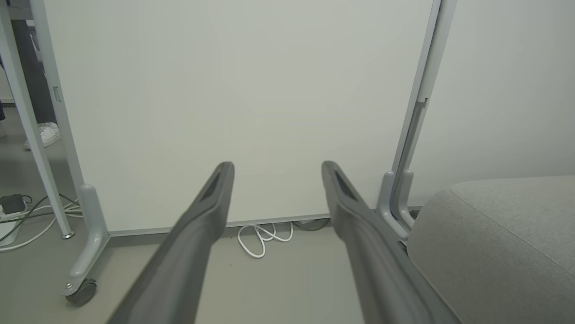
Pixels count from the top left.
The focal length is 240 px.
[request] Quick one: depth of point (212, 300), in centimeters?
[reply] Roughly 64 centimeters
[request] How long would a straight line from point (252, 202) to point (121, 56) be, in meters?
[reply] Roughly 0.53 meters
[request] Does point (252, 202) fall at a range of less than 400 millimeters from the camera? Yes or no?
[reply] No
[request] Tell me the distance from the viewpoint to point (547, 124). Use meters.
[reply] Roughly 0.91 meters
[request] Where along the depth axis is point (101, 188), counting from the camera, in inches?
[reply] Roughly 26 inches
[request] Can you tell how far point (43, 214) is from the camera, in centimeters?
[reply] Roughly 88 centimeters
